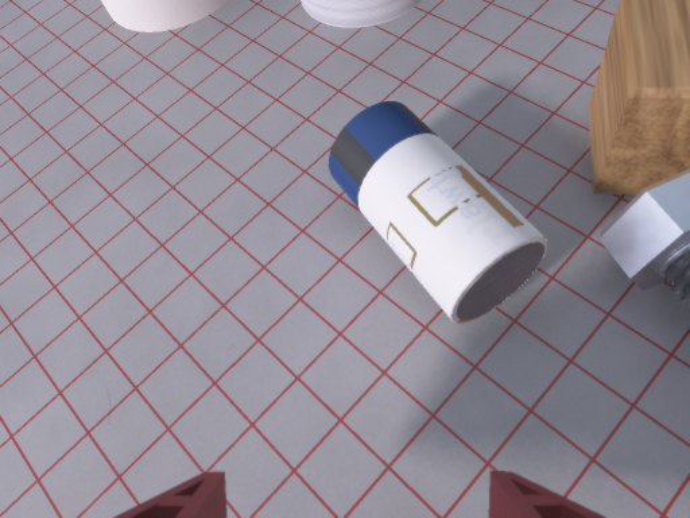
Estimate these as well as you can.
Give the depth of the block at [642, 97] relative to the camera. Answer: about 10.6 cm
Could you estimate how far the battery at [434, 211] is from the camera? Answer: about 11.2 cm
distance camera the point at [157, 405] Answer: about 12.8 cm
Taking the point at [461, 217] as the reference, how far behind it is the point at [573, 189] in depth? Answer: about 2.9 cm
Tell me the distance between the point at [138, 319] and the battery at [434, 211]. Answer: about 8.2 cm
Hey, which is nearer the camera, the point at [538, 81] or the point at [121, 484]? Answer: the point at [121, 484]
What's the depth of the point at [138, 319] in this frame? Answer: about 14.1 cm
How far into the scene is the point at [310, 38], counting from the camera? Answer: about 18.4 cm
